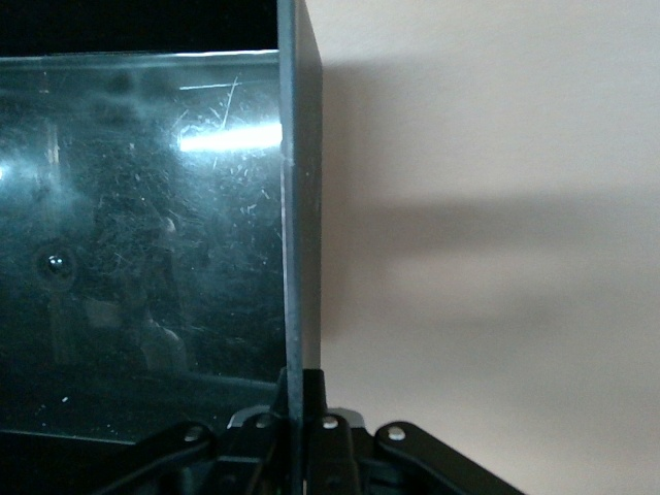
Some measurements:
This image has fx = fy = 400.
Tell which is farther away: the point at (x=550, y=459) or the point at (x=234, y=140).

The point at (x=550, y=459).

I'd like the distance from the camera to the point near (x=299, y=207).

11.2 cm.

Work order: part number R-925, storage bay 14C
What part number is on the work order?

R-925

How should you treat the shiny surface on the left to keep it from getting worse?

Gently, without scraping it

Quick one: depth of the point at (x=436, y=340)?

24.7 cm.

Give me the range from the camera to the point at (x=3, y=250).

22.0 cm.

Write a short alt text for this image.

A black gripper at the edge of a dark, glossy container beside a pale surface.

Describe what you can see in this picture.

Black gripper fingers are at the bottom around the edge of a dark, scratched, reflective box-like object, with a plain pale surface with soft shadows on the right.

